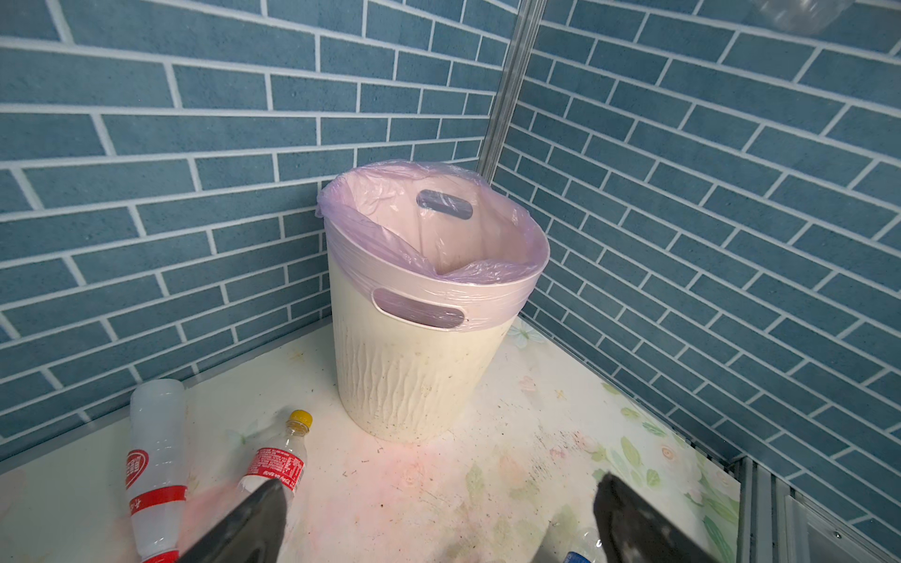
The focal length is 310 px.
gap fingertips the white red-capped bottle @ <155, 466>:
42.2 centimetres
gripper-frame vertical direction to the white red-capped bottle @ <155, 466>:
down
